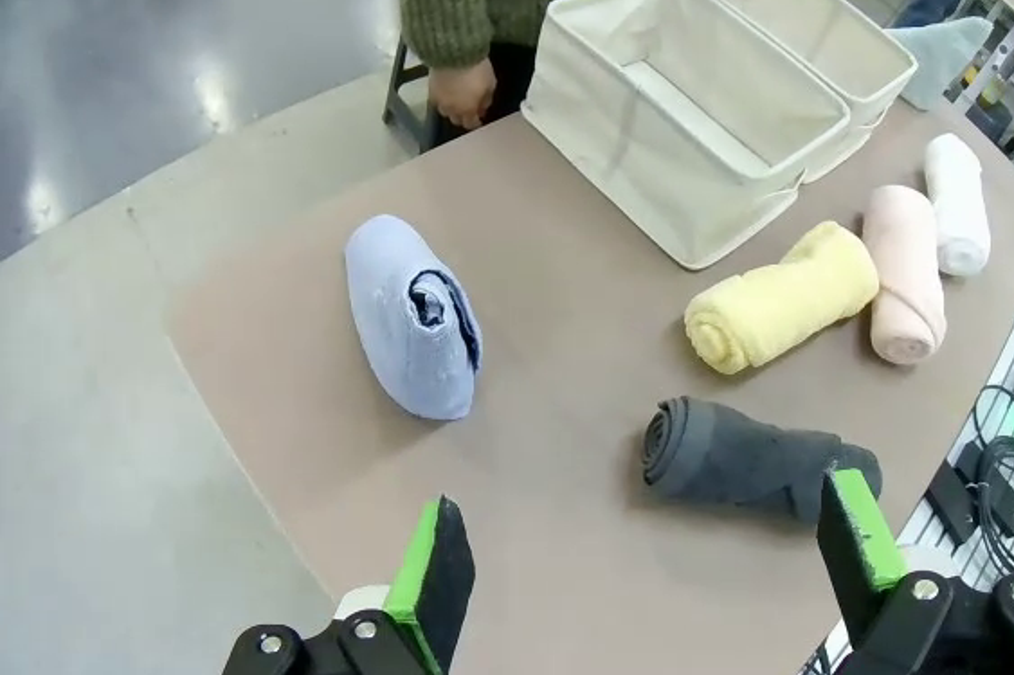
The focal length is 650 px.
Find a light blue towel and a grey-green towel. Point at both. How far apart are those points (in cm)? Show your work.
Light blue towel: at (415, 317), depth ~ 34.1 cm
Grey-green towel: at (710, 452), depth ~ 46.4 cm
Offset across the image ~ 21.0 cm
Depth offset = 46.4 - 34.1 = 12.3 cm
Distance = sqrt(offset across the image**2 + depth offset**2) = sqrt(21.0**2 + 12.3**2) = 24.3 cm
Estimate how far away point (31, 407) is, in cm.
113.5
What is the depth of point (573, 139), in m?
0.66
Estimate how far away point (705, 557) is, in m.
0.50
